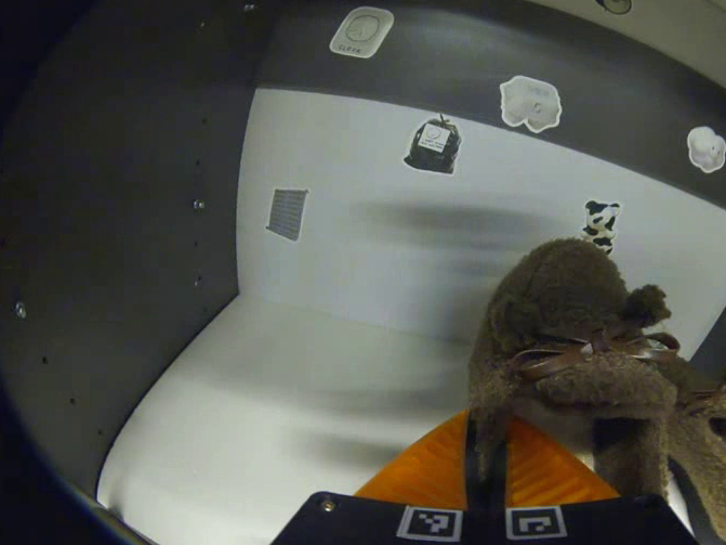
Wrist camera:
The estimated depth of the spot at pixel 513,441 from the camera is 10.3 centimetres.
From where the picture was taken, the spot at pixel 384,122 is about 22.2 centimetres away.
Ranking the spot at pixel 409,394 and the spot at pixel 242,288 by depth, the farther comes out as the spot at pixel 242,288.
Measured point to point, the compartment floor located at 272,412 and the back panel located at 401,228 are 19.0 centimetres apart.
Taking depth into account, the spot at pixel 242,288 and the spot at pixel 562,515 are 32.0 centimetres apart.
Measured from the camera, the back panel located at 401,228 is 25.5 centimetres away.
In this image, the depth of the spot at pixel 496,282 is roughly 25.4 centimetres.
